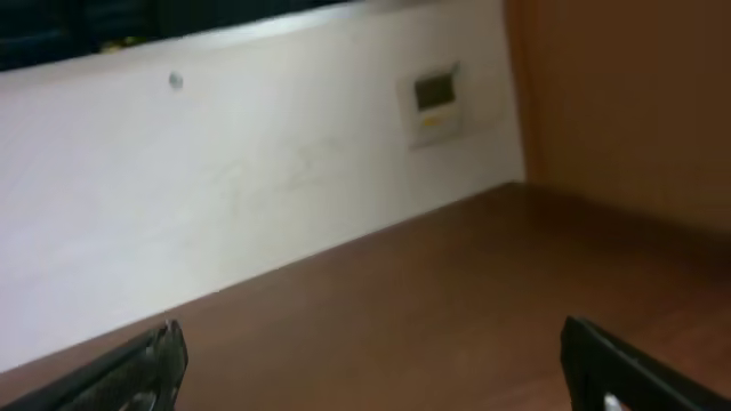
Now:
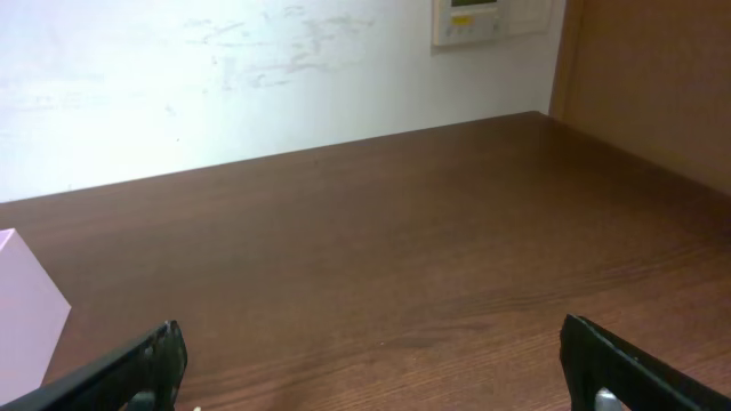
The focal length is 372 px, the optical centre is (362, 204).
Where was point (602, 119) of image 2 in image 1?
[572, 178]
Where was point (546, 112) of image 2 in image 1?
[522, 179]
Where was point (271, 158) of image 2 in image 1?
[281, 269]
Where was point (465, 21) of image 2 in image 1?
[433, 121]
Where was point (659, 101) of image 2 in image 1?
[615, 157]
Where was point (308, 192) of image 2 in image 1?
[324, 297]
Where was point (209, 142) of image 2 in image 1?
[223, 265]
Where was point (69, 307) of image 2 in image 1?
out of view
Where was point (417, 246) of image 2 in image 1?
[435, 331]
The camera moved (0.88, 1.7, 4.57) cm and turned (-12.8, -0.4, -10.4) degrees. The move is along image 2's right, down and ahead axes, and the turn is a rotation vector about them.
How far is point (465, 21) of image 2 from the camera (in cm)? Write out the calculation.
Match in image 1: (433, 121)
Lens distortion: small
Without the rotation = (433, 121) rotated by (12.8, 0.4, 10.4) degrees = (464, 44)
Parallax in y = 44 − 21 = 23 px
Pixels from centre = 44 − 204 = -160 px
Depth = (focal length × move down − pixels from centre × move ahead) ÷ parallax = (372 × 1.7 − (-160) × 4.57) ÷ 23 = (632.4 − (-731.2)) ÷ 23 = 1363.6 ÷ 23 = 59.3 cm
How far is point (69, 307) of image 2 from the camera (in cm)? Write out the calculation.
Match in image 1: out of view, so can't triangulate
Depth ≈ 34.2 cm
